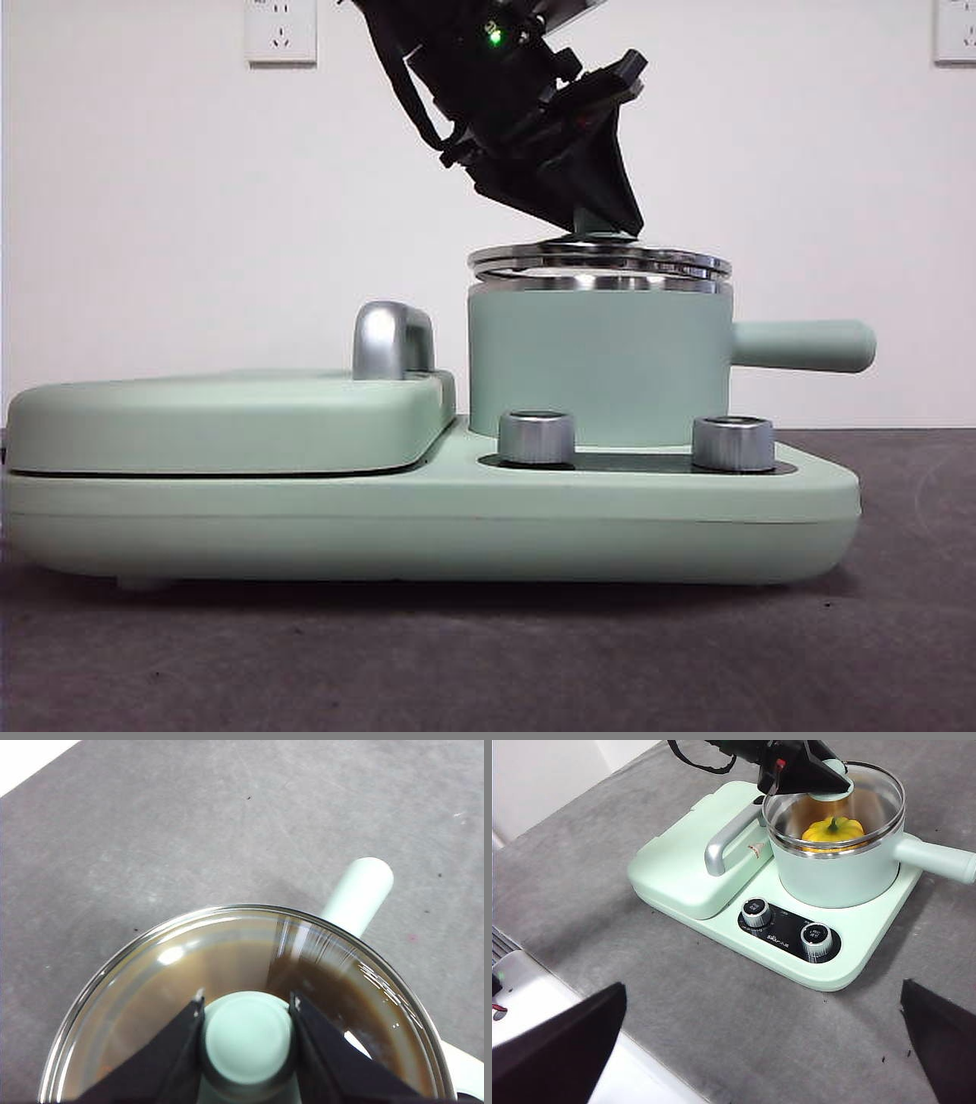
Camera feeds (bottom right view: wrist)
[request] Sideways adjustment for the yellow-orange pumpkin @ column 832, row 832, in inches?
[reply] right: 3.3 inches
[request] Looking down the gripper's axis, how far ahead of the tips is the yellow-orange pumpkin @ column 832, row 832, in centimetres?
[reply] 34.4 centimetres
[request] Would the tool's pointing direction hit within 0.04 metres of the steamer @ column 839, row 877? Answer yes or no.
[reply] no
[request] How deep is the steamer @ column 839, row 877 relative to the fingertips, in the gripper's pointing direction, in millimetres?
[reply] 284 millimetres
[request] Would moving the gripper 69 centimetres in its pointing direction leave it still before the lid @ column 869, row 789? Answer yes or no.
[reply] no
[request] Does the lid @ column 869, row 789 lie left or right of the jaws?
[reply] right
